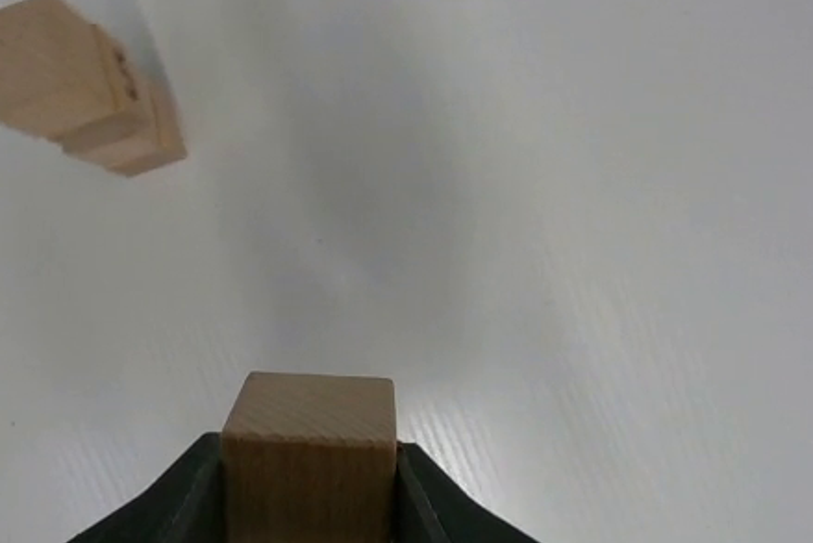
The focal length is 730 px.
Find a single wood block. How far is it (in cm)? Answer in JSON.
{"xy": [304, 506], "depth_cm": 12.7}
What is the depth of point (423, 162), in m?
0.32
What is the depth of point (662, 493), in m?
0.33
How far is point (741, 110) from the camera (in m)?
0.30
